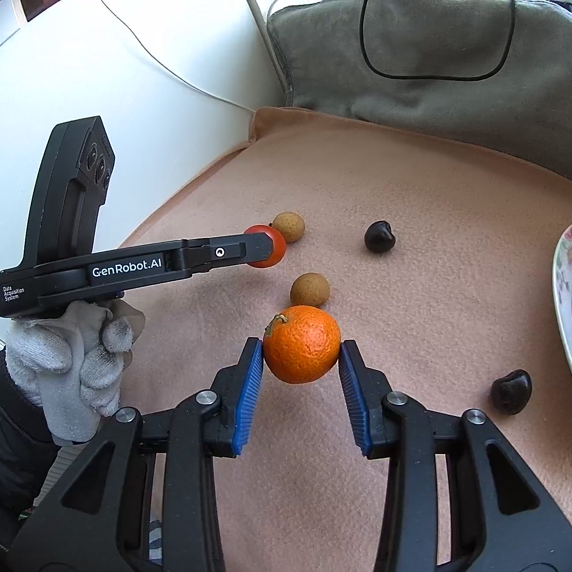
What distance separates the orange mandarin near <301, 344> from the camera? That's 109 millimeters.
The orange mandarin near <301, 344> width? I'd say 34 millimeters.
